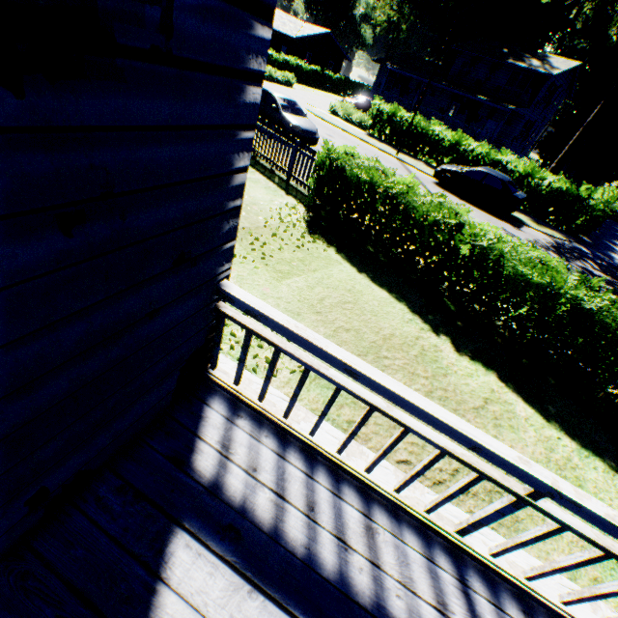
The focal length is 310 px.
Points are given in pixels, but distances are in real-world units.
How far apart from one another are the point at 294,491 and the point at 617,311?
612 cm

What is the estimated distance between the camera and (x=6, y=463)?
4.45ft

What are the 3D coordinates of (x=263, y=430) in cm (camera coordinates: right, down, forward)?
(-39, 103, 263)

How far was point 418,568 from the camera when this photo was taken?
220 centimetres

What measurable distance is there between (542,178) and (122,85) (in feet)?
77.0

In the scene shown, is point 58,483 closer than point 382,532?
Yes

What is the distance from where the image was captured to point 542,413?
5.34 meters

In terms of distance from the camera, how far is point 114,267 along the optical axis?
52.6 inches

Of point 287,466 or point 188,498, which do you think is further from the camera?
point 287,466

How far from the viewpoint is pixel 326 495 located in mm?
2387

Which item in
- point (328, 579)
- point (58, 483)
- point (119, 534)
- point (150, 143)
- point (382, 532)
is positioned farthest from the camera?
point (382, 532)

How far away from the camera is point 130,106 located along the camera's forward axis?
1.05 meters

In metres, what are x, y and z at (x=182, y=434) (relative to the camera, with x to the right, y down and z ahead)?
(-0.98, 0.98, 2.41)

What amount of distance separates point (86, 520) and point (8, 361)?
134 centimetres

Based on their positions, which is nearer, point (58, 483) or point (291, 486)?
point (58, 483)

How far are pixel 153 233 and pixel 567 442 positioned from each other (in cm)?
654

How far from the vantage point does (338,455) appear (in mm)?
2525

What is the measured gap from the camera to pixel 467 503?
3.70 metres

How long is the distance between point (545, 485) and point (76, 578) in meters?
2.65

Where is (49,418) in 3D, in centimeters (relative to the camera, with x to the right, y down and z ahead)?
(-121, 51, 145)

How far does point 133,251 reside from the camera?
1382mm

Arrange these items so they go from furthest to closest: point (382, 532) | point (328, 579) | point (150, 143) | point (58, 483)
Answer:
point (382, 532), point (328, 579), point (58, 483), point (150, 143)

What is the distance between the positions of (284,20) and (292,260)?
175 ft
